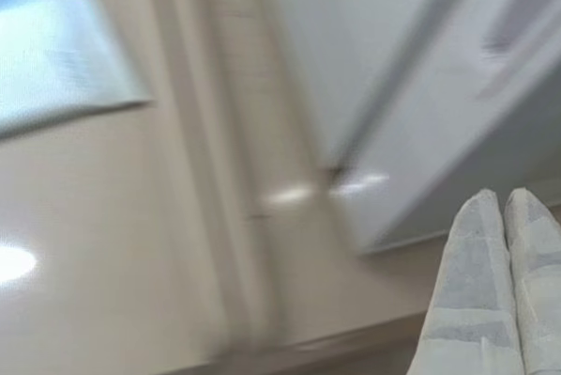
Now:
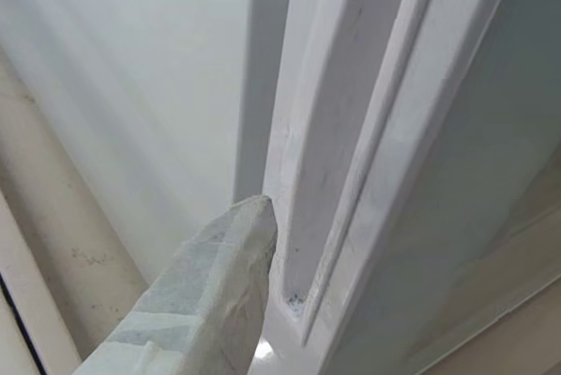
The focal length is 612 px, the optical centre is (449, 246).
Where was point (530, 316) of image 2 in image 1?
out of view
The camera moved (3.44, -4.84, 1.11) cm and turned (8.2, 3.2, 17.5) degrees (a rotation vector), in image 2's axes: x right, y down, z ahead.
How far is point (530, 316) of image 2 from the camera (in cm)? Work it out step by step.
In image 1: out of view, so can't triangulate
Estimated depth ≈ 43.6 cm
